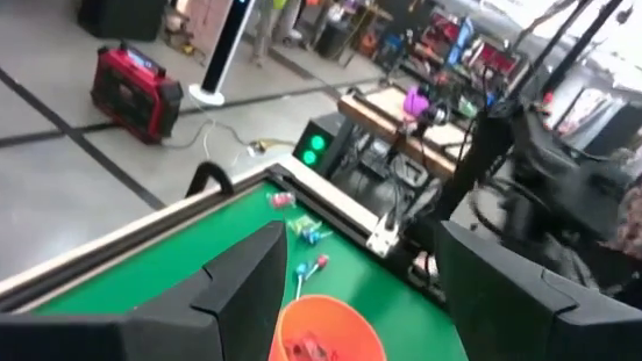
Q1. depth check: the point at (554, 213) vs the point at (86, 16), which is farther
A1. the point at (86, 16)

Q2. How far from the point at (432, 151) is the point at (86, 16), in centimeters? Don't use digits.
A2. three hundred six centimetres

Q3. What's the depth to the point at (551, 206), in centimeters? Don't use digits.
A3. forty centimetres

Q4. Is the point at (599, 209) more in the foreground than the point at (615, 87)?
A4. yes

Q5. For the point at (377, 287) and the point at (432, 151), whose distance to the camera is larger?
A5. the point at (432, 151)

